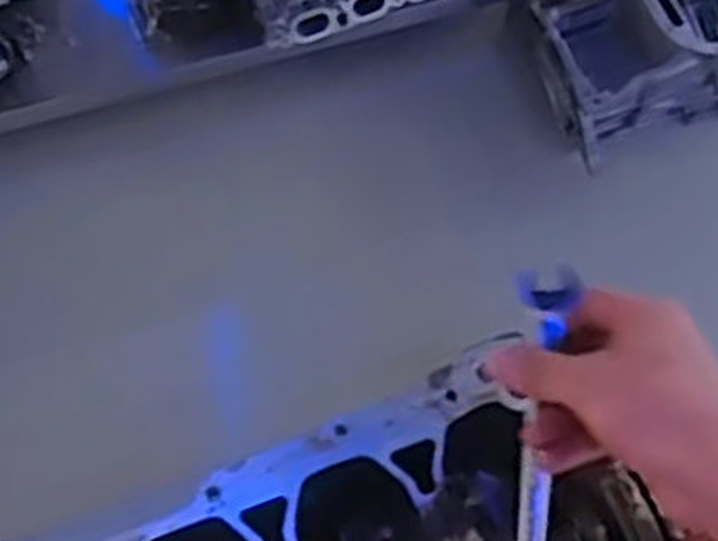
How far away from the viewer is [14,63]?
149.8 cm

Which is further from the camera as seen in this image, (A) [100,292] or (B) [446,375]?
(A) [100,292]

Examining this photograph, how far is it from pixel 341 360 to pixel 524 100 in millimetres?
589

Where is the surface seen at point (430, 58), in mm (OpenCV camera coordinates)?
(119, -349, 1807)

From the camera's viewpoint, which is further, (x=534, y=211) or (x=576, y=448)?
(x=534, y=211)

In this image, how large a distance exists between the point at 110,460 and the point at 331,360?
1.403ft

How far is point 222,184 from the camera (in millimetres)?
1950

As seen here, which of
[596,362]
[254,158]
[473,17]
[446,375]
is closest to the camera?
[596,362]

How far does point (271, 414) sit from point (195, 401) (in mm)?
141

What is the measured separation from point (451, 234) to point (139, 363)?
60.4cm

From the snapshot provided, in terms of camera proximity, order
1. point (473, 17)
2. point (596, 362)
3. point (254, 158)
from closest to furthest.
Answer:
point (596, 362), point (473, 17), point (254, 158)

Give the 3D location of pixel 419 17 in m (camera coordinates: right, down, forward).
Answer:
(0.086, -0.361, 1.564)

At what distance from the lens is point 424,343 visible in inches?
78.93

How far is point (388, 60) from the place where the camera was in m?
1.831

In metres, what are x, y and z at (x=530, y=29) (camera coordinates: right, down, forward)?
(0.250, -0.349, 1.587)

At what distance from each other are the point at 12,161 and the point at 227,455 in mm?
650

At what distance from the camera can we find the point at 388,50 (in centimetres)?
181.5

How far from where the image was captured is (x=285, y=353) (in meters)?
2.058

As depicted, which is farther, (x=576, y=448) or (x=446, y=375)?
(x=446, y=375)

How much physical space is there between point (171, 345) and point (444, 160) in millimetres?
599

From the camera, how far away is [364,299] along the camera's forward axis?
201.1cm

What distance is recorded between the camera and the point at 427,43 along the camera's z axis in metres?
1.791

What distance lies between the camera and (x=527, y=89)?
1784mm
